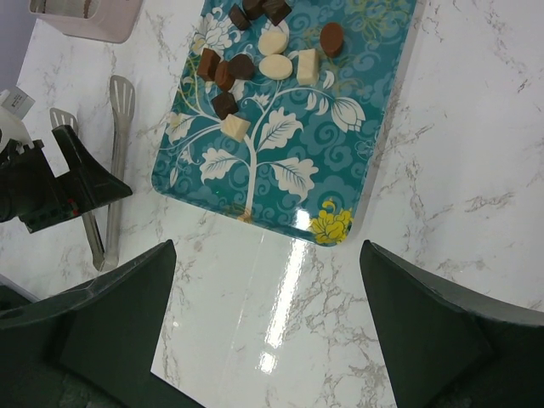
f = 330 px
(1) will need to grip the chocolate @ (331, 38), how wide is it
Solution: 1.0 inches.
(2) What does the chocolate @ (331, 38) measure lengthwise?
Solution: 1.4 inches.
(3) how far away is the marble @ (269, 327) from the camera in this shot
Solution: 14.0 inches.
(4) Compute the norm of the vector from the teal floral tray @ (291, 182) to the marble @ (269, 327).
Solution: 6.2 inches.
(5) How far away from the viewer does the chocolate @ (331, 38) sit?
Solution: 13.7 inches.
